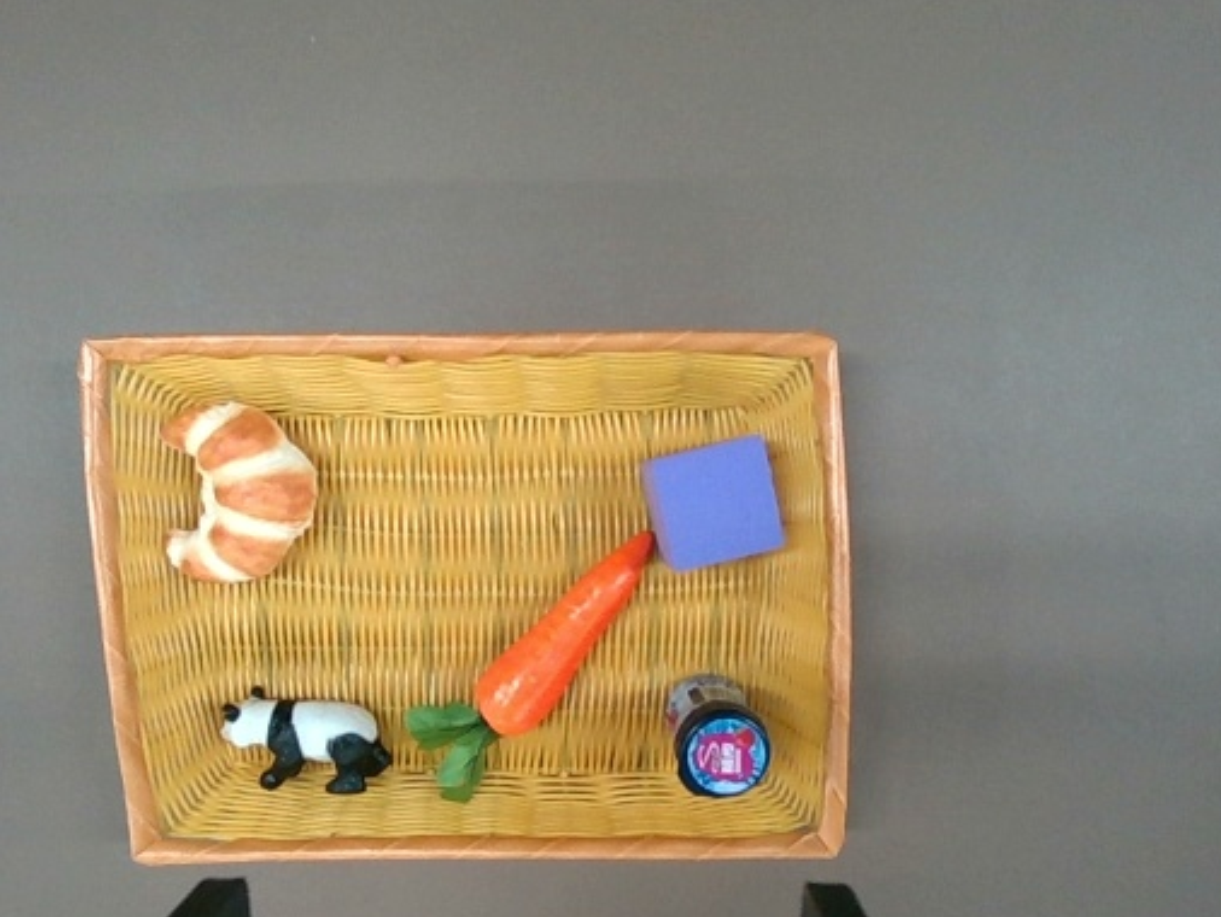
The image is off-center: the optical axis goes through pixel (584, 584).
Q1. Please state where the orange toy carrot is relative to the camera as three numbers (x, y, z) in cm, using axes x right, y down, z forward.
A1. (-3.6, 5.8, 51.9)

Q2. Relative to the camera, where is the croissant toy? Axes are x right, y down, z forward; units are cm.
A2. (-17.4, -5.8, 49.7)

